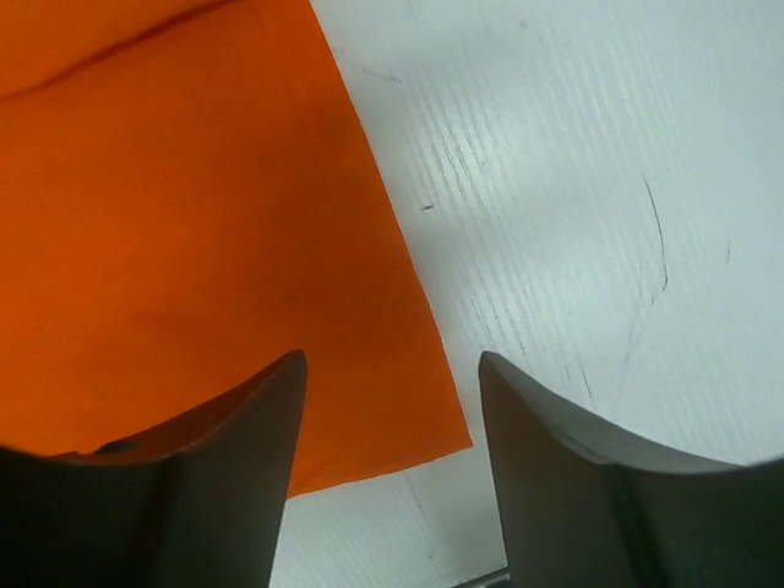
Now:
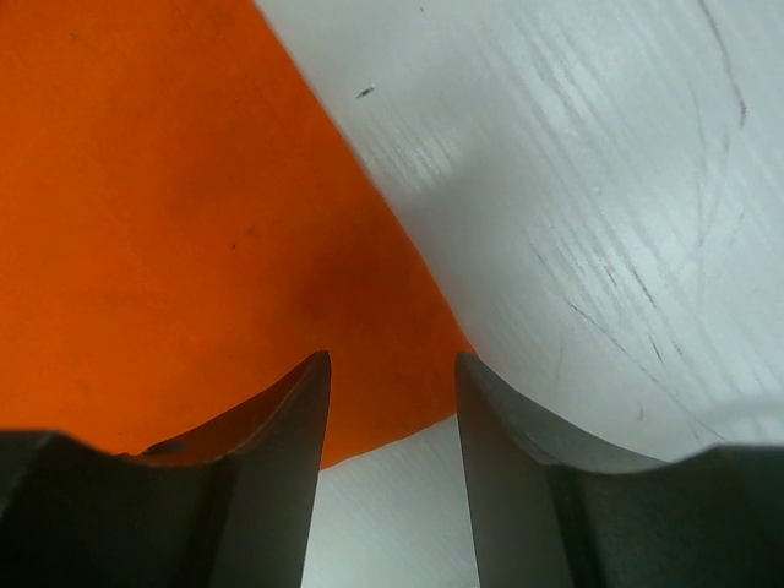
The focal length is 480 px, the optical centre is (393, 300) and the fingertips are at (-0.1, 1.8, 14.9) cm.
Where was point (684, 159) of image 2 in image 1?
[627, 302]
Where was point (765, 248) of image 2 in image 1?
[664, 371]
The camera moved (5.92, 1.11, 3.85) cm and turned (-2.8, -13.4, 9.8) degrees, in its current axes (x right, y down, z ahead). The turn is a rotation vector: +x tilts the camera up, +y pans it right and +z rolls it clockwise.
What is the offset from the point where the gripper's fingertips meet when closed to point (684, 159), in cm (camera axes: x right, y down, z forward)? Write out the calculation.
Same point in image 1: (627, 302)
Lens distortion: small
With the camera's turn undone = (627, 302) rotated by (2.8, 13.4, -9.8) degrees = (782, 220)
Disparity in x = 782 - 684 = 98 px
Pixels from centre = 782 - 393 = 389 px
Depth = (focal length × move right - pixels from centre × move ahead) / disparity = (480 × 5.92 - 389 × 3.85) / 98 = (2841.6 - 1497.65) / 98 = 1343.95 / 98 = 13.7 cm
Right of the camera = (x - centre x) × depth / focal length = (684 - 393) × 13.7 / 480 = 8.3 cm
Down from the camera = (y - centre y) × depth / focal length = (159 - 300) × 13.7 / 480 = -4.0 cm
Offset = (right, down, depth) - fingertips = (8.3, -4.0, 13.7) - (-0.1, 1.8, 14.9) = (8.4, -5.8, -1.2) cm
Between the fingers? no
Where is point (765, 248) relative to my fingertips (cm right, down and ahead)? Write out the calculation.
Same point in image 1: (664, 371)
Lens distortion: small
With the camera's turn undone = (664, 371) rotated by (2.8, 13.4, -9.8) degrees = (844, 292)
Disparity in x = 844 - 765 = 79 px
Pixels from centre = 844 - 393 = 451 px
Depth = (focal length × move right - pixels from centre × move ahead) / disparity = (480 × 5.92 - 451 × 3.85) / 79 = (2841.6 - 1736.35) / 79 = 1105.25 / 79 = 14.0 cm
Right of the camera = (x - centre x) × depth / focal length = (765 - 393) × 14.0 / 480 = 10.8 cm
Down from the camera = (y - centre y) × depth / focal length = (248 - 300) × 14.0 / 480 = -1.5 cm
Offset = (right, down, depth) - fingertips = (10.8, -1.5, 14.0) - (-0.1, 1.8, 14.9) = (10.9, -3.3, -0.9) cm
Between the fingers? no
